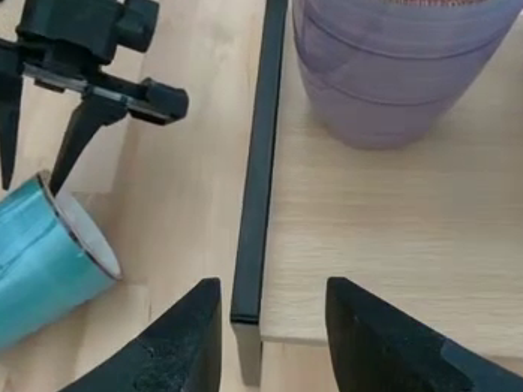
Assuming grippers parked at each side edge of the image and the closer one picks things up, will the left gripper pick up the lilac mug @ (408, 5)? no
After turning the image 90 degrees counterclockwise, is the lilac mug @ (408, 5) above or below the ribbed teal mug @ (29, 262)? above
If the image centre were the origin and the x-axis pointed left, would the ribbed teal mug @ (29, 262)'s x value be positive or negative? positive
